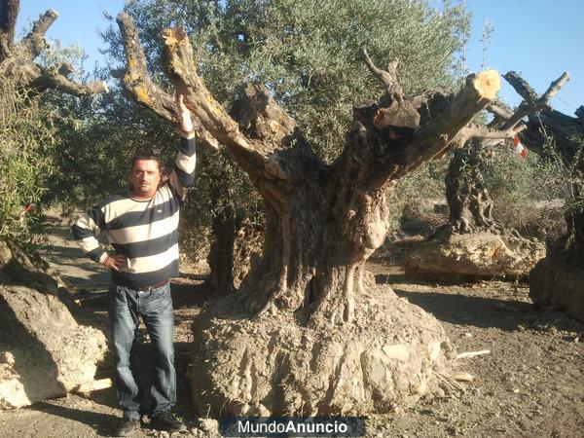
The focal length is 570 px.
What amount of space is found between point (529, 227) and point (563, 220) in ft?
11.7

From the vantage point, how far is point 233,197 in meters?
7.22

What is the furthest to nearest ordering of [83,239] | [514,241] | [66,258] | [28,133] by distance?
[66,258], [514,241], [28,133], [83,239]

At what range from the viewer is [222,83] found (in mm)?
6570

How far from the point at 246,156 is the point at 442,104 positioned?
1732 mm

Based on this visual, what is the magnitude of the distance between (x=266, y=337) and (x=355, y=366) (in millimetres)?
781

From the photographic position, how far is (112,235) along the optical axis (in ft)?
14.6

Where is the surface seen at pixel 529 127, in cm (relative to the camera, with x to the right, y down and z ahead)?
(356, -138, 855)

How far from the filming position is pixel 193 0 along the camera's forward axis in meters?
7.46

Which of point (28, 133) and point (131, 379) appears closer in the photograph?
point (131, 379)

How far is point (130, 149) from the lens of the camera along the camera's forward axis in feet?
24.5

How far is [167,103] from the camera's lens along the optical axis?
4805mm

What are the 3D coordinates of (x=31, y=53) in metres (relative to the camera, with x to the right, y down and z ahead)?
(-3.09, -1.97, 6.79)

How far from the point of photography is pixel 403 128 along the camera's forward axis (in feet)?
14.9

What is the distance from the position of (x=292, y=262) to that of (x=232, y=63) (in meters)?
2.81

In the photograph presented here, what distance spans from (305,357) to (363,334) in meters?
0.55

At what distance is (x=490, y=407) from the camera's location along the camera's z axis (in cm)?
508

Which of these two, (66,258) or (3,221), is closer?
(3,221)

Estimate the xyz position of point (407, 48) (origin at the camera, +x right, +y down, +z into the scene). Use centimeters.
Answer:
(150, -222, 741)

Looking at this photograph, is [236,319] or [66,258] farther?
[66,258]

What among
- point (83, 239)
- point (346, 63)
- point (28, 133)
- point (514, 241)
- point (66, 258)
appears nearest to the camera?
point (83, 239)

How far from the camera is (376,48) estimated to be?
7309 millimetres

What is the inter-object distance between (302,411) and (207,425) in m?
0.76
